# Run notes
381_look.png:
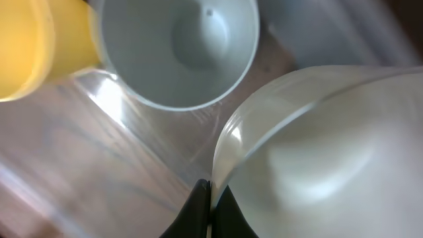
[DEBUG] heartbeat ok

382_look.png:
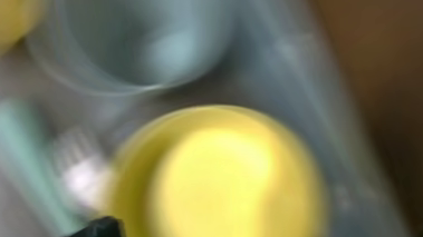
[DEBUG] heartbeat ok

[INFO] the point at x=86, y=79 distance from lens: 26.7 centimeters
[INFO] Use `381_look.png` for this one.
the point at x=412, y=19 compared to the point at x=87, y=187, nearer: the point at x=412, y=19
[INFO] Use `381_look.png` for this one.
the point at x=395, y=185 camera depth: 12.2 centimeters
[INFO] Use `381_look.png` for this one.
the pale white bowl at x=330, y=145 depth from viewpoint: 12.6 centimeters
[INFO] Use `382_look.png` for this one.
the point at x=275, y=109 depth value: 28.6 centimeters
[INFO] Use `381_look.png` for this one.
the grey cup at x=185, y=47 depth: 18.8 centimeters
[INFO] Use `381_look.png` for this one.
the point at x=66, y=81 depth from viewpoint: 20.2 centimeters
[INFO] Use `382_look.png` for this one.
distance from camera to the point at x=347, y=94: 29.7 centimeters
